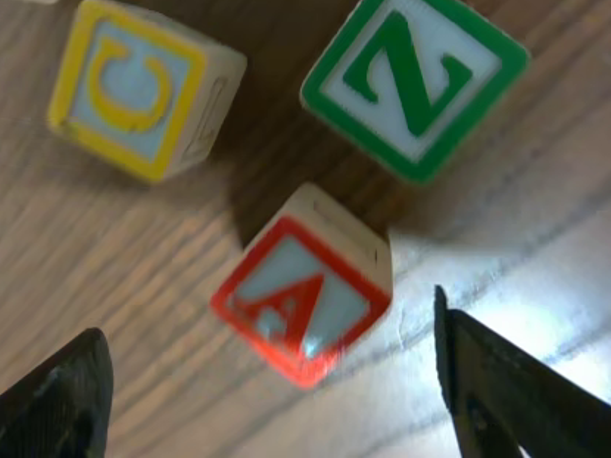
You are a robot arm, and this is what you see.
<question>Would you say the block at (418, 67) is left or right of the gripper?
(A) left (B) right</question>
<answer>B</answer>
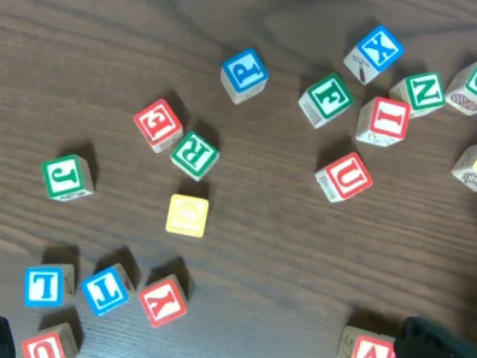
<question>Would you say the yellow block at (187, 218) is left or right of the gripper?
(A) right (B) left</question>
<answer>B</answer>
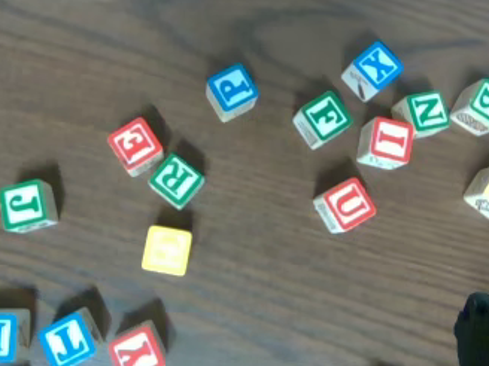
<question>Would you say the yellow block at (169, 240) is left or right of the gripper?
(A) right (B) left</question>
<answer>B</answer>
